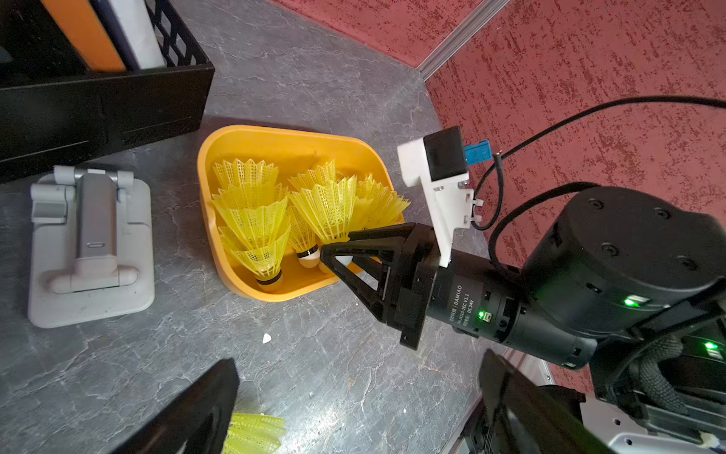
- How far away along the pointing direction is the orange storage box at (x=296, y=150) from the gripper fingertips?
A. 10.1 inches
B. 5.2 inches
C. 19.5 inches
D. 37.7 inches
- A. 10.1 inches
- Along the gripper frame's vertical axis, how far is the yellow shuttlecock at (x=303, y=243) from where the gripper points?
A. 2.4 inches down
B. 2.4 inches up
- A. 2.4 inches down
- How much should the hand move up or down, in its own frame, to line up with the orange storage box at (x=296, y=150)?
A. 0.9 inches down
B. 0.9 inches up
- B. 0.9 inches up
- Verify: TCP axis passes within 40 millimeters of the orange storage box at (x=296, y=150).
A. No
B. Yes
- A. No
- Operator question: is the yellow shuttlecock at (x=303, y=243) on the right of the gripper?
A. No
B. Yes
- A. No
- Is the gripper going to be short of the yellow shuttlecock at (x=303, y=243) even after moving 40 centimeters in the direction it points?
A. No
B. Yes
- A. No
